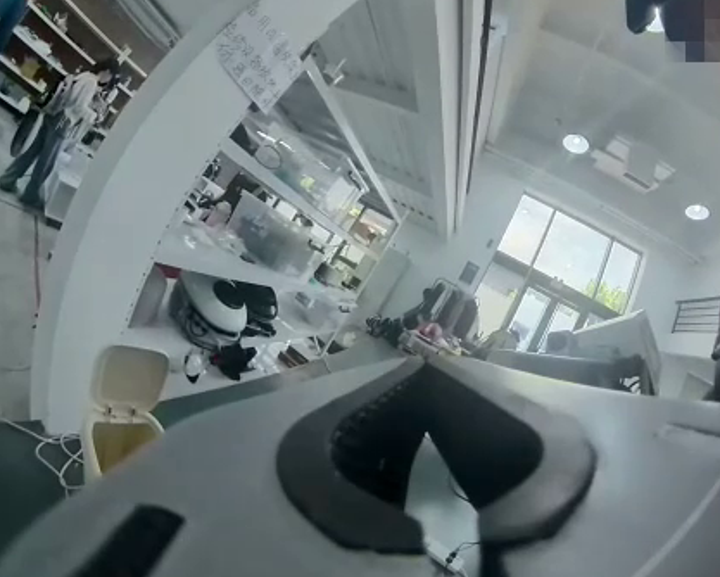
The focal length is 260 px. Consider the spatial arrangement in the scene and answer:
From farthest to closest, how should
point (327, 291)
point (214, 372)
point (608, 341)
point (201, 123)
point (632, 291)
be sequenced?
point (632, 291)
point (327, 291)
point (214, 372)
point (201, 123)
point (608, 341)

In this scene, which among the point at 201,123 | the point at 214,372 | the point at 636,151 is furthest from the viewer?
the point at 636,151

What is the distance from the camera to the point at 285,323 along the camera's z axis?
1902 mm

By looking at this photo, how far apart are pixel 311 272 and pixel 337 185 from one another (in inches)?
23.35

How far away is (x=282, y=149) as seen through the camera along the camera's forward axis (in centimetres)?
132.2

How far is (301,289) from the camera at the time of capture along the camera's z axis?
1707mm

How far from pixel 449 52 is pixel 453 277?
3.785 m

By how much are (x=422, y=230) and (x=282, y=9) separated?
171.79 inches

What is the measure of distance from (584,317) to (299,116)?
5.759 meters

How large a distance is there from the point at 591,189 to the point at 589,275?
1775 mm

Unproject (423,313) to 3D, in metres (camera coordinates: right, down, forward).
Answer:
(1.070, 0.448, 4.398)

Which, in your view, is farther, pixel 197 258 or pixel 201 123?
pixel 197 258

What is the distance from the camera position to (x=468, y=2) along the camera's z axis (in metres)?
0.847

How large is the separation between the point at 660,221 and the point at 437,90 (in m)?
5.756

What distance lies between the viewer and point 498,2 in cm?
159.9

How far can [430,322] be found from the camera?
169.58 inches

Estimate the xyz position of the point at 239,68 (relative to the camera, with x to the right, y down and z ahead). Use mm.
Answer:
(-354, -552, 529)

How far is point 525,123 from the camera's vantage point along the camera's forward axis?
354.5 centimetres

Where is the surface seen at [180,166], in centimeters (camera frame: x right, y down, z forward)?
(-49.8, -29.7, 61.0)

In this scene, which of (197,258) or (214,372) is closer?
(197,258)

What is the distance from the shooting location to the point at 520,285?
443.1 centimetres

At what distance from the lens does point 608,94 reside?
200.3cm

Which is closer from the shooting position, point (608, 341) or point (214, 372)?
point (608, 341)
